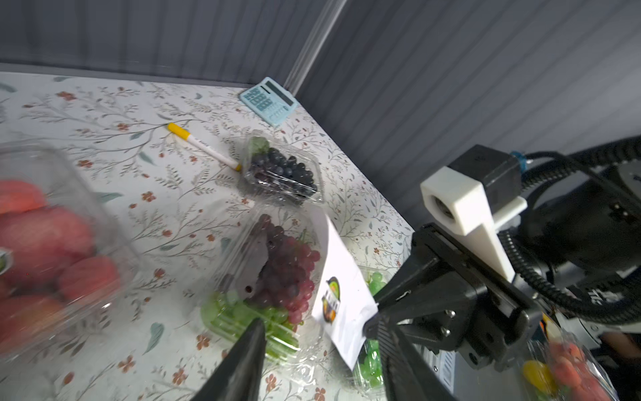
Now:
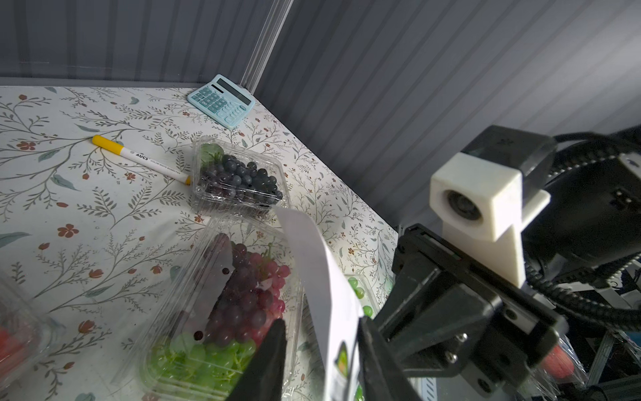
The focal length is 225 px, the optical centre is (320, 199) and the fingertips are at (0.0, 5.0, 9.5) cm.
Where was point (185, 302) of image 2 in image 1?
[235, 268]
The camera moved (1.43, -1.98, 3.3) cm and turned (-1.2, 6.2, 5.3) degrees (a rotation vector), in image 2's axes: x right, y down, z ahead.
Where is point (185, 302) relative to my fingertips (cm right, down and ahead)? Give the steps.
Same point in image 1: (235, 268)
Lens distortion: small
Corrected for the turn = (235, 268) rotated by (1.2, -6.2, -5.3) degrees = (214, 275)
Shift in x = 214 - 185 = 29 px
Pixels from centre = 214 - 320 = -106 px
Depth = (focal length × move right - pixels from centre × move ahead) / shift = (225 × 1.43 - (-106) × 3.3) / 29 = (321.75 - (-349.8)) / 29 = 671.55 / 29 = 23.2 cm
Right of the camera ≈ -14.0 cm
Down from the camera ≈ 9.9 cm
Offset = (right, down, depth) - fingertips = (-14.0, 9.9, 23.2) - (0.0, 5.0, 9.5) = (-14.0, 4.9, 13.7) cm
Is that point where the fingertips would close? no
